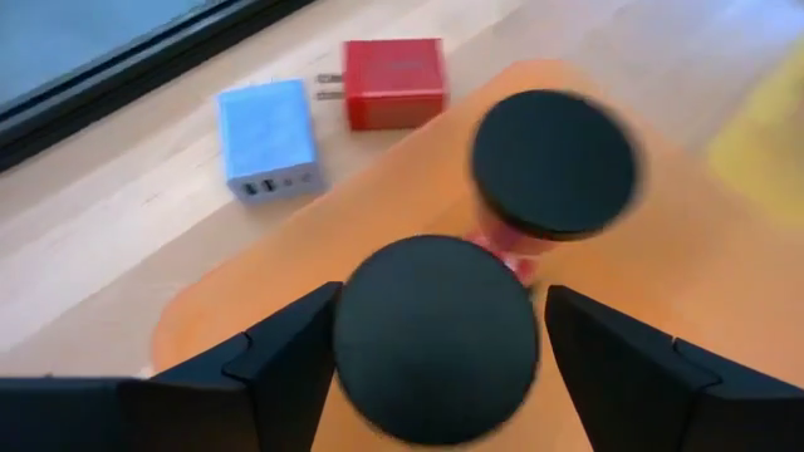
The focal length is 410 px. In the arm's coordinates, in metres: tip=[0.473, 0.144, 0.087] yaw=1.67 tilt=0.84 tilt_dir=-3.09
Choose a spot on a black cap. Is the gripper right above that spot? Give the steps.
Black cap: at (436, 333)
Spot straight below the gripper: (443, 301)
Gap right in the picture: about -0.004 m
Gap up in the picture: about -0.014 m
Picture right, in the arm's axes = (cos(yaw), sin(yaw)) = (cos(1.67), sin(1.67)) = (-0.099, 0.995)
Picture up, in the arm's axes = (-sin(yaw), cos(yaw)) = (-0.995, -0.099)
Move = gap right * picture right + gap up * picture up = -0.004 * (-0.099, 0.995) + (-0.014) * (-0.995, -0.099) = (0.014, -0.003) m
Goal = tip + move = (0.473, 0.144) + (0.014, -0.003) = (0.487, 0.141) m
Distance to move = sqrt(0.014^2 + (-0.003)^2) = 0.014 m
Lined up (within 0.02 m)? 0.014 < 0.02, so yes
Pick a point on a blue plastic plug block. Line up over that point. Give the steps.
Blue plastic plug block: at (266, 121)
Spot straight below the gripper: (443, 301)
Gap right in the picture: about -0.077 m
Gap up in the picture: about 0.110 m
Picture right, in the arm's axes = (cos(yaw), sin(yaw)) = (cos(1.67), sin(1.67)) = (-0.099, 0.995)
Picture up, in the arm's axes = (-sin(yaw), cos(yaw)) = (-0.995, -0.099)
Move = gap right * picture right + gap up * picture up = -0.077 * (-0.099, 0.995) + 0.110 * (-0.995, -0.099) = (-0.102, -0.088) m
Goal = tip + move = (0.473, 0.144) + (-0.102, -0.088) = (0.371, 0.056) m
Distance to move = sqrt((-0.102)^2 + (-0.088)^2) = 0.135 m
Lined up before the move (within 0.02 m)? 0.135 >= 0.02, so no
